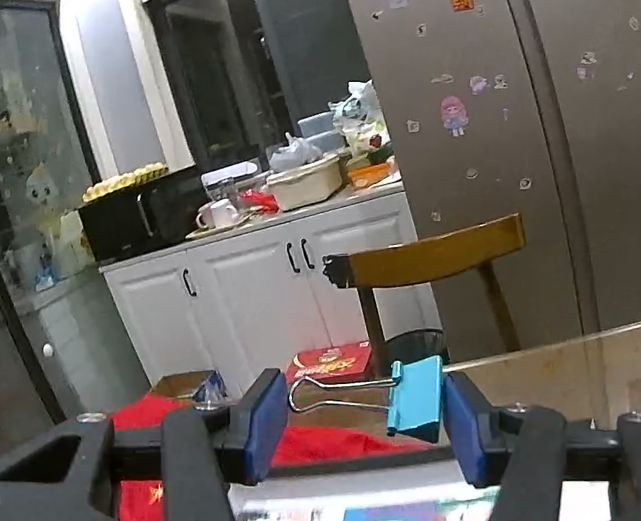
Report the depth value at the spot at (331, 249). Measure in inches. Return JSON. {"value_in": 76.4}
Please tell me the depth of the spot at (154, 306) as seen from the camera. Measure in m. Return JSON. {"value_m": 2.231}
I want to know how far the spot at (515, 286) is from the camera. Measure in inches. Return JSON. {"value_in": 56.8}
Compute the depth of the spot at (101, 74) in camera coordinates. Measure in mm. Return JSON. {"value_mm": 2406}
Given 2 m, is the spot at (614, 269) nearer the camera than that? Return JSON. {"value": true}
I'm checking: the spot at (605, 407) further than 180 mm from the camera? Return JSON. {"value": true}
